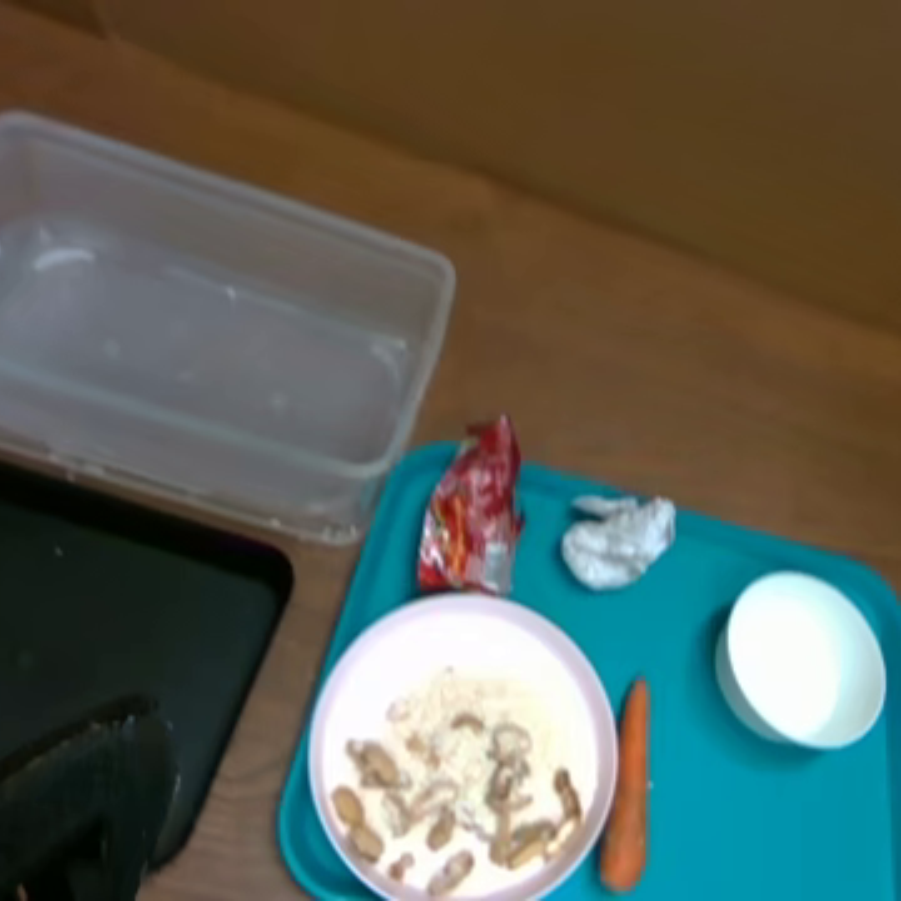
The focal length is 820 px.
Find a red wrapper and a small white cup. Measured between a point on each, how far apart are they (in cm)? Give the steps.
Red wrapper: at (474, 521), depth ≈ 55.8 cm
Small white cup: at (802, 677), depth ≈ 57.3 cm
Offset in the image plane ≈ 25.5 cm
Depth offset = 57.3 − 55.8 = 1.5 cm
Total distance = √(offset in the image plane² + depth offset²) = √(25.5² + 1.5²) = 25.5 cm
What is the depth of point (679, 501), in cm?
64.5
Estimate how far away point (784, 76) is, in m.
0.64
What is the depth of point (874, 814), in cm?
55.6
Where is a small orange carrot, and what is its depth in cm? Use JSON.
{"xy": [624, 852], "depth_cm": 47.3}
